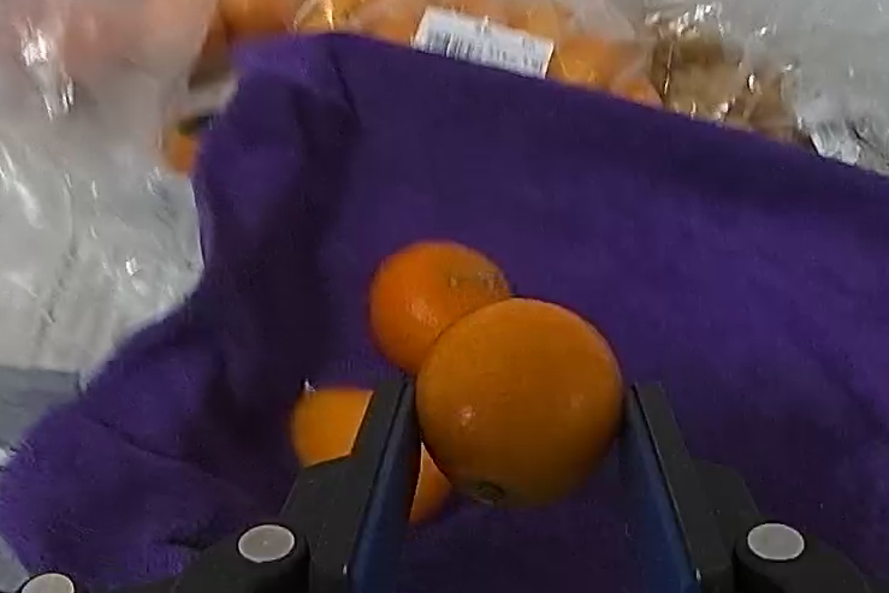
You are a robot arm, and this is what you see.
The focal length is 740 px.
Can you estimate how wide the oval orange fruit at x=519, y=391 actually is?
Around 0.032 meters

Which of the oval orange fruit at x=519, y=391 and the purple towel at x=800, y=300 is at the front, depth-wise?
The oval orange fruit

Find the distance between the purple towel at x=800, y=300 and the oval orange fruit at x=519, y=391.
Around 0.205 meters

